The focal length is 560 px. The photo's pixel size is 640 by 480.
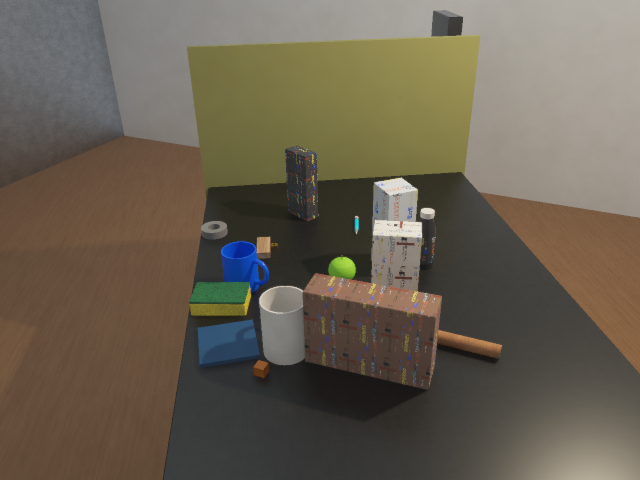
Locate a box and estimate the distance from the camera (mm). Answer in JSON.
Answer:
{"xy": [371, 329], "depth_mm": 917}

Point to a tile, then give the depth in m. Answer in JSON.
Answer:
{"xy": [227, 343], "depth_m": 1.040}

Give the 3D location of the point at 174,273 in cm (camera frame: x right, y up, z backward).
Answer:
(-71.9, -16.6, -274.4)

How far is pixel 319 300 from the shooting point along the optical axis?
36.48 inches

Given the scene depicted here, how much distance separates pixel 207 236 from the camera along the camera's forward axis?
141.0 centimetres

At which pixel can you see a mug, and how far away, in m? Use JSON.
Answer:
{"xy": [282, 326], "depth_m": 0.955}

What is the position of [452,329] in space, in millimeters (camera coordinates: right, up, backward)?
(257, -174, -1078)

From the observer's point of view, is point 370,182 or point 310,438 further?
point 370,182

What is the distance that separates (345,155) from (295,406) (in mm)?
960

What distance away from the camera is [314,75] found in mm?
1574

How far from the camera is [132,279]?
2703 mm

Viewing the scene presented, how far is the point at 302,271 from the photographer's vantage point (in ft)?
4.170

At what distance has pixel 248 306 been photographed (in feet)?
3.792

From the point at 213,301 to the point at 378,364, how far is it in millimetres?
365

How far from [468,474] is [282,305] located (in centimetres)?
42.7

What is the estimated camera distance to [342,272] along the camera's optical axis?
1192 mm

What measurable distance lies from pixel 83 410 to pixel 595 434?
5.603ft

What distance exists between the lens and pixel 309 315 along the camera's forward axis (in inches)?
37.38

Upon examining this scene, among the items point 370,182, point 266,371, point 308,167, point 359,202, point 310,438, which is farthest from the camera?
point 370,182

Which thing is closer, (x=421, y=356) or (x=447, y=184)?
(x=421, y=356)
